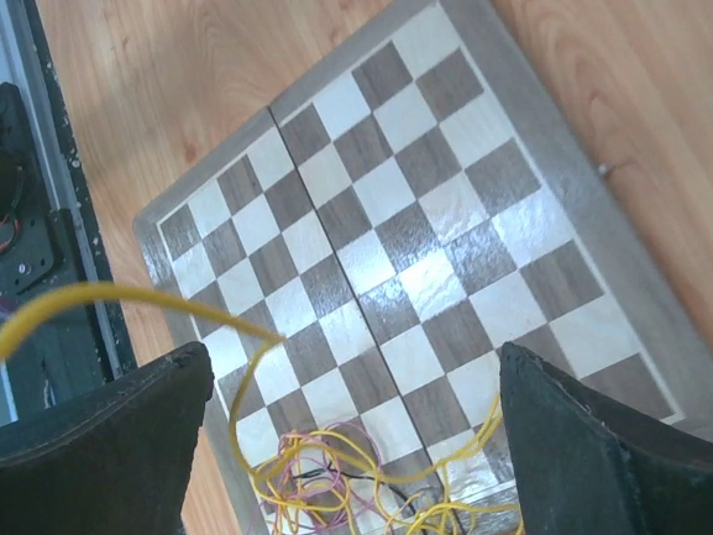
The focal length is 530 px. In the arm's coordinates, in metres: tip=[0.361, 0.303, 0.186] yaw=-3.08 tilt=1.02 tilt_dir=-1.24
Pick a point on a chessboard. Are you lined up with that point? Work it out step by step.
Chessboard: at (396, 223)
Where the gripper would land if lowered vertically: (467, 348)
Gap right in the image ≈ -0.040 m
Gap up in the image ≈ 0.071 m
Image right, in the arm's axes = (cos(yaw), sin(yaw)) = (cos(-3.08), sin(-3.08)) = (-0.998, -0.062)
Image up, in the arm's axes = (-sin(yaw), cos(yaw)) = (0.062, -0.998)
Move = gap right * image right + gap up * image up = -0.040 * (-0.998, -0.062) + 0.071 * (0.062, -0.998) = (0.044, -0.068) m
Target = tip + move = (0.361, 0.303) + (0.044, -0.068) = (0.405, 0.235) m
Length of the move = sqrt(0.044^2 + (-0.068)^2) = 0.081 m
Lined up (within 0.02 m)? 0.081 >= 0.02, so no
